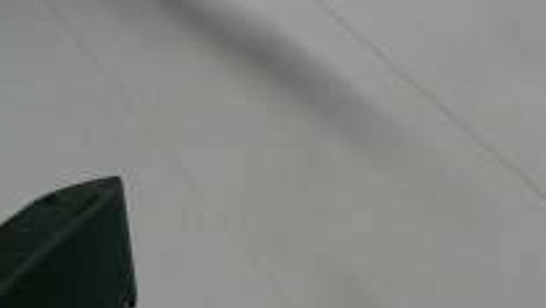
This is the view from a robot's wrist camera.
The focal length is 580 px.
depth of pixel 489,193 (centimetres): 19.5
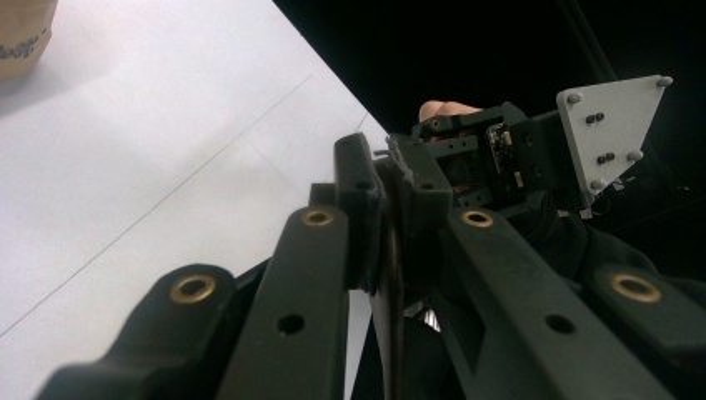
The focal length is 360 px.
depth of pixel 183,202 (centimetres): 25.3
